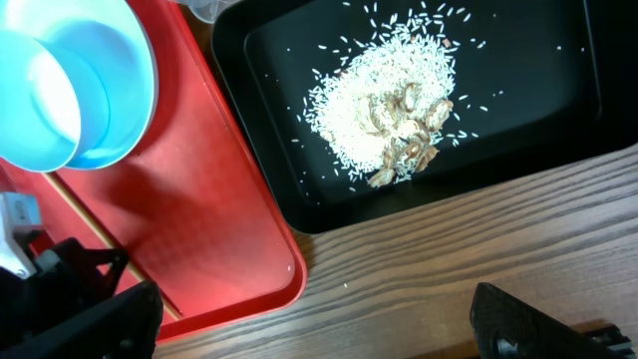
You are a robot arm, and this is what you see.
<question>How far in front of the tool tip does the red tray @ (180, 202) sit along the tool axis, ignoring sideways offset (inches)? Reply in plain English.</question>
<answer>Estimated 8.6 inches.</answer>
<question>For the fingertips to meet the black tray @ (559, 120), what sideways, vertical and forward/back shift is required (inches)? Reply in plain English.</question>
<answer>Approximately 7.4 inches to the right, 0.3 inches up and 6.9 inches forward.</answer>
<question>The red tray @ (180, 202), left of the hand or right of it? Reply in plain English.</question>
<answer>Left, as far as I can tell.</answer>
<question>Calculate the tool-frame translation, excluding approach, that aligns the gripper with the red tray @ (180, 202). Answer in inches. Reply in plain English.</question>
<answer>To center the red tray @ (180, 202) on the tool axis, the gripper moves 5.5 inches to the left and 3.5 inches down.</answer>
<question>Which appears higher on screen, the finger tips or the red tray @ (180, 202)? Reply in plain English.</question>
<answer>The red tray @ (180, 202) is higher in the image.</answer>
